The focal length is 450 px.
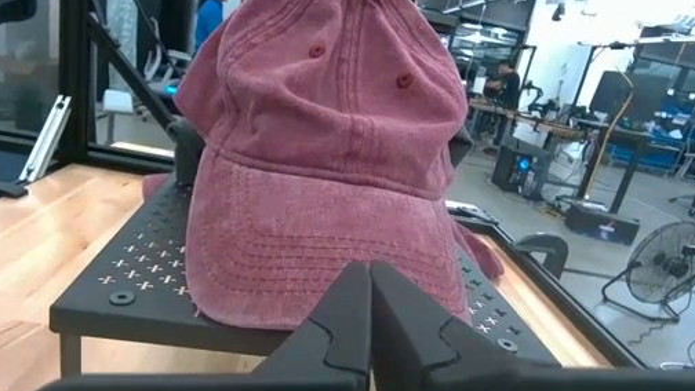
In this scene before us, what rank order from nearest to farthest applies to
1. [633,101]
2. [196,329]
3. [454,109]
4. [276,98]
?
[196,329] < [276,98] < [454,109] < [633,101]

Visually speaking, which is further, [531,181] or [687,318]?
[531,181]

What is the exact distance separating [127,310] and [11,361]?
0.699 ft

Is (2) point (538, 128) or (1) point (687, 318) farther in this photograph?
(2) point (538, 128)

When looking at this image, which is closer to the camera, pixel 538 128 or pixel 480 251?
pixel 480 251

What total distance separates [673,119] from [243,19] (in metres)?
6.183

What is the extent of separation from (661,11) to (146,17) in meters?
5.711

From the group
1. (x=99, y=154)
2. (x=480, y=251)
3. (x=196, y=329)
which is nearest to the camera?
(x=196, y=329)

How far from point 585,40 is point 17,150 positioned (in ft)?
19.018

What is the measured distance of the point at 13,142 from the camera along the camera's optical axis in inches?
26.97

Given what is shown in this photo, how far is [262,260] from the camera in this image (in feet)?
0.592

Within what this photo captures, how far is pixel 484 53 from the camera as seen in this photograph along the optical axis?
558.0cm

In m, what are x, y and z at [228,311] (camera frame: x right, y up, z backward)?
(-0.047, -0.046, -0.174)

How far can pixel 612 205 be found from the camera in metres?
4.391

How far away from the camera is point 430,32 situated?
28.1 cm

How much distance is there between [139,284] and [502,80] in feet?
19.301

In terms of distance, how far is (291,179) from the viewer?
20.5 cm

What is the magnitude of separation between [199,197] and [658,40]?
6.158m

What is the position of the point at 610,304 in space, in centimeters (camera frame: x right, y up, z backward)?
(164.4, -68.9, -285.6)

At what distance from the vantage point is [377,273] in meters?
0.097

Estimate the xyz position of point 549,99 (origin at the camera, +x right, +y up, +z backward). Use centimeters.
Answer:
(236.1, 112.3, -536.8)

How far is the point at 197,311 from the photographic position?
179mm

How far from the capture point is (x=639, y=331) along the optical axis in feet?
8.473
